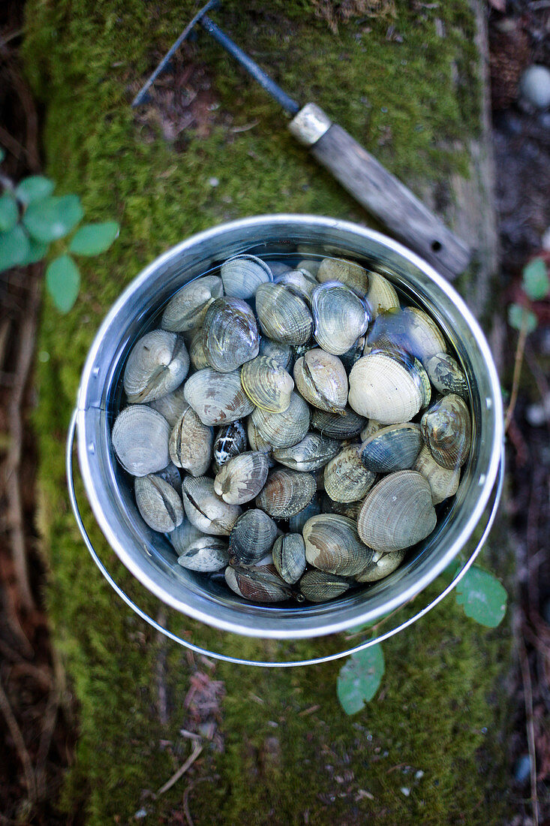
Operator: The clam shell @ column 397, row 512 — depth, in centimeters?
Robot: 36.5 cm
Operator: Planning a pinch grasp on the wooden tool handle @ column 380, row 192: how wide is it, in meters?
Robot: 0.026 m
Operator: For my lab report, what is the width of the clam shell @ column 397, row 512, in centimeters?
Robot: 4.8 cm
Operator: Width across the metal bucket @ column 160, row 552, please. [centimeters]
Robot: 23.8 cm
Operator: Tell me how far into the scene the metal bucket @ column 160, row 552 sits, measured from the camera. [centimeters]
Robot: 37.8 cm
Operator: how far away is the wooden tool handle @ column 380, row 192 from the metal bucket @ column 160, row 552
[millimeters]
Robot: 263 mm
